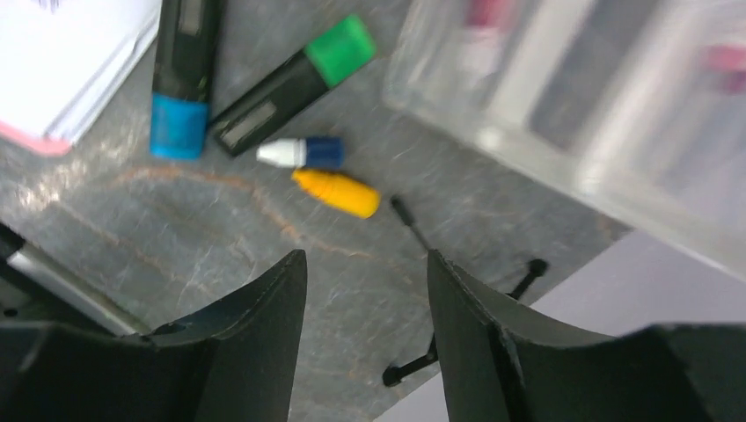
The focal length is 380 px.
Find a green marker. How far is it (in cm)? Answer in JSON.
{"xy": [338, 53], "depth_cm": 21.4}
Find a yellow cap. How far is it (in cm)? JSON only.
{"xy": [332, 188], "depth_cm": 24.9}
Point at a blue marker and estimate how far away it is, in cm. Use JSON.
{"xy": [190, 17], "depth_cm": 18.1}
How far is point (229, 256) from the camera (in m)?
0.261
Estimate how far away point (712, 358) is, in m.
0.032
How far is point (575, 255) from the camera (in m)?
0.412
